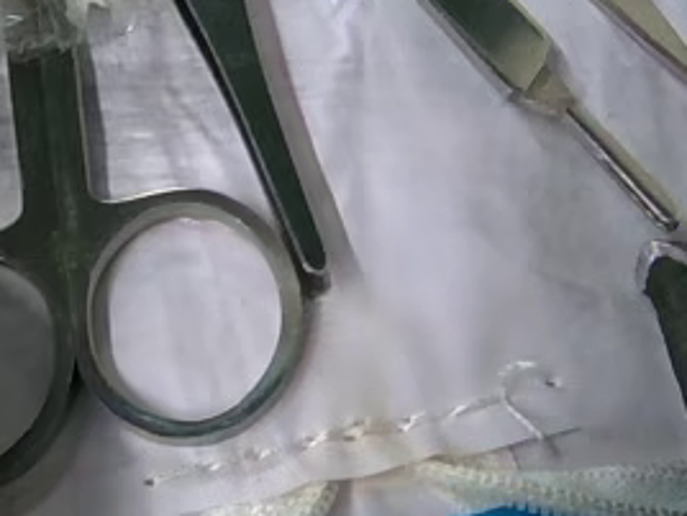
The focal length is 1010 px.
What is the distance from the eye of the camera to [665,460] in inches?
3.68

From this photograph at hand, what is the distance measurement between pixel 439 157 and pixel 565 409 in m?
0.028

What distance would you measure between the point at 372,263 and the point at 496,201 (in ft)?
0.046

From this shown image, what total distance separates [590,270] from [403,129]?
23 millimetres

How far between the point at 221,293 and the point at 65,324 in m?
0.015

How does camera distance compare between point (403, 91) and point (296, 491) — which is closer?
point (296, 491)

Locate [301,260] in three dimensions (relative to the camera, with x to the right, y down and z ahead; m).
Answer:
(-0.004, 0.000, 0.097)

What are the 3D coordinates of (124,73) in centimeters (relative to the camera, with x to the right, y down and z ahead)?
(-2.4, -2.0, 10.6)

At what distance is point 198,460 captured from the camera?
88 mm

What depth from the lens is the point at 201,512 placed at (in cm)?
8.6

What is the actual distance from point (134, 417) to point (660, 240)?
0.173 feet

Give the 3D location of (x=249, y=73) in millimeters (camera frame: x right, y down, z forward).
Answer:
(-10, -20, 107)

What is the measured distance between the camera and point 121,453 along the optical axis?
0.088 meters

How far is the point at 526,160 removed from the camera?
0.343 ft

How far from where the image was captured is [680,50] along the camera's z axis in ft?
0.373

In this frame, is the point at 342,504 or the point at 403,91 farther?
the point at 403,91

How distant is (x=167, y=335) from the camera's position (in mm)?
93

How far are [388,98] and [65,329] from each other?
0.042m

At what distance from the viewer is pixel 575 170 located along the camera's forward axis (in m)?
0.105

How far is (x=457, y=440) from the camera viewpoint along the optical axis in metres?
0.090
